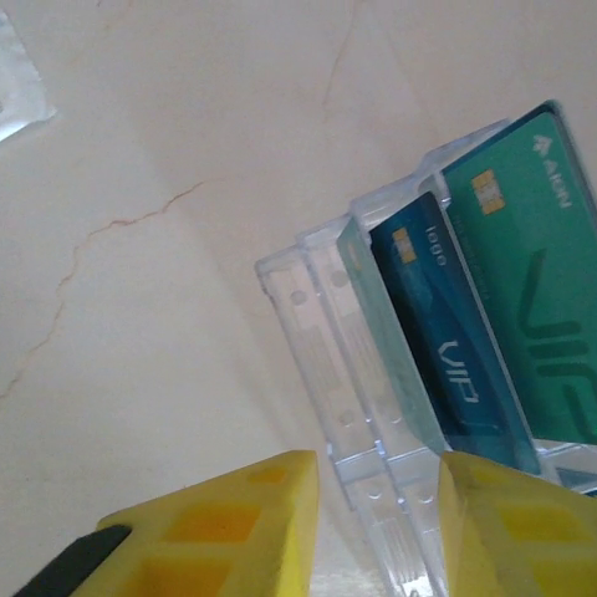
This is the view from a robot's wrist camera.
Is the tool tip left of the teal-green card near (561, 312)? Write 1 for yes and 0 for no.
1

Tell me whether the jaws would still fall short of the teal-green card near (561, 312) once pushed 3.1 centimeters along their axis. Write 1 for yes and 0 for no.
1

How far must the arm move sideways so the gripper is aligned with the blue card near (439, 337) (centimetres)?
1.9 centimeters right.

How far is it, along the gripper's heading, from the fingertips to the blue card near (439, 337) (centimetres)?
6.4 centimeters.

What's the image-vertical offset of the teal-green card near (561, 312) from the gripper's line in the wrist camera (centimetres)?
1.2 centimeters up.

